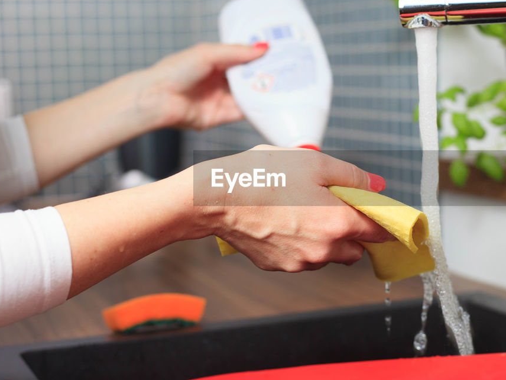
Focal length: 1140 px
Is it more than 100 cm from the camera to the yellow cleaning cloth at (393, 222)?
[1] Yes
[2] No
[2]

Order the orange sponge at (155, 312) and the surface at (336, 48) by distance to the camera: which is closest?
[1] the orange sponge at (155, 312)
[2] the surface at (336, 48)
[1]

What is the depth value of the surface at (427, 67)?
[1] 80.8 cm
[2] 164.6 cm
[1]

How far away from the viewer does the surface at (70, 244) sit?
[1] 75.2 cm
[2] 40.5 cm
[1]

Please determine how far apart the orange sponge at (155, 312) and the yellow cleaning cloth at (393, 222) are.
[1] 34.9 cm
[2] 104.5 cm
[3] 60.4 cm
[1]

